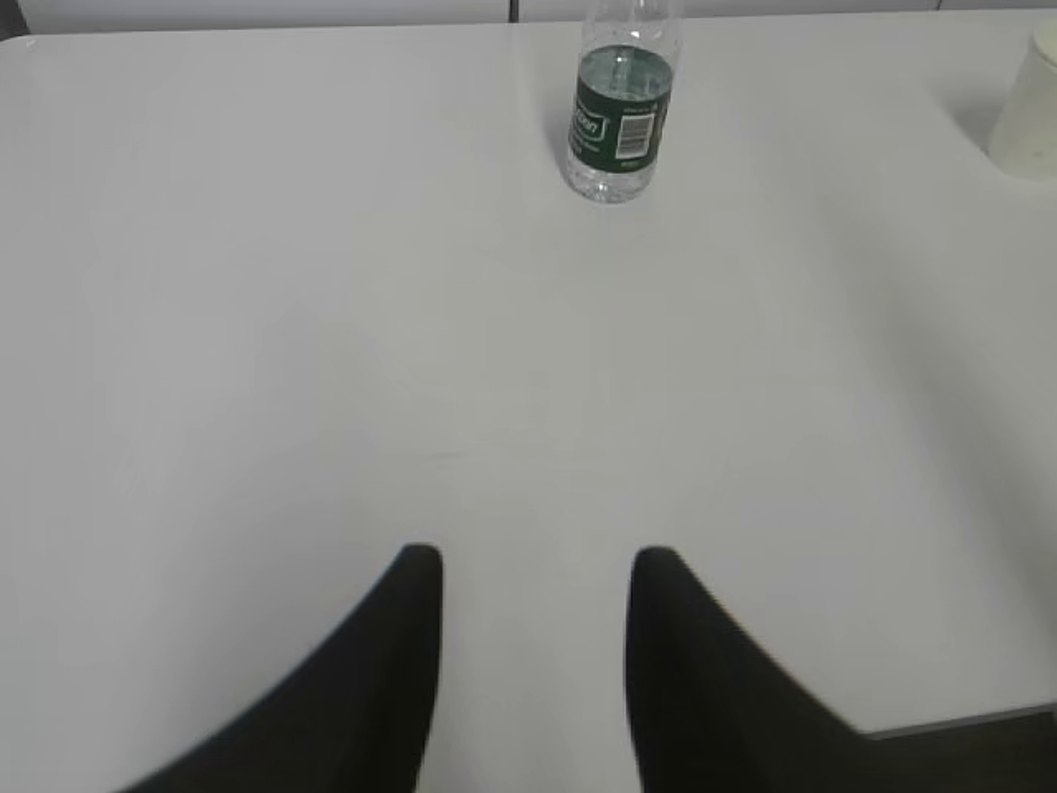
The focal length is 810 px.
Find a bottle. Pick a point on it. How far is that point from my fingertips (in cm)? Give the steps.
Where the fingertips would meet: at (543, 582), depth ~ 12.0 cm
Bottle: at (633, 37), depth ~ 45.3 cm
Forward = object depth - fingertip depth = 45.3 - 12.0 = 33.3 cm
Right of the fingertips ~ 5.6 cm
Down from the fingertips ~ -21.5 cm
Total distance = sqrt(forward**2 + right**2 + down**2) = sqrt(33.3**2 + 5.6**2 + (-21.5)**2) = 40.0 cm
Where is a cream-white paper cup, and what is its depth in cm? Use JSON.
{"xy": [1021, 149], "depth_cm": 56.3}
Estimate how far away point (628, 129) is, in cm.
48.5
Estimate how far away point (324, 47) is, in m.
0.64
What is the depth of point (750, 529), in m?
0.38
